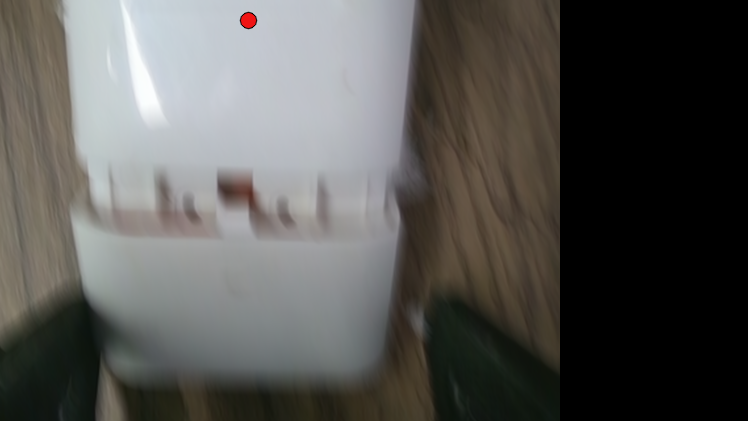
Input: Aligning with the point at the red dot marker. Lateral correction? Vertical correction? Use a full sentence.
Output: Lining the jaws up with the point at the red dot marker requires a translation of 0.6 centimetres left and 5.6 centimetres up.
